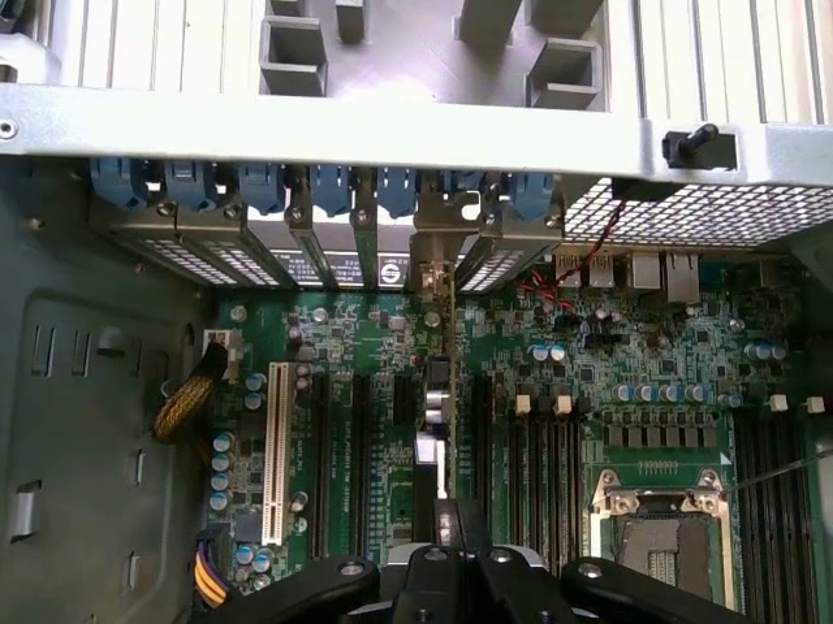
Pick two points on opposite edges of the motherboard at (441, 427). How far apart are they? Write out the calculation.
Physical size ~ 27.6 cm
Opposite edges: (211, 420), (734, 437)
Size in the image = sqrt((734 - 211)**2 + (437 - 420)**2) = 523 px
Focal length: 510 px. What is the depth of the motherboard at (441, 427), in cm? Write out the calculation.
Distance = focal length * physical size / size in the image = 510 * 27.6 / 523 = 26.9 cm
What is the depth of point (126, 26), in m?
0.30
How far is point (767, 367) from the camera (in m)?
0.28
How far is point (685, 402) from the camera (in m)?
0.27
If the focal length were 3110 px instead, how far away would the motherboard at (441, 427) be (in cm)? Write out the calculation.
Distance = focal length * physical size / size in the image = 3110 * 27.6 / 523 = 164.1 cm
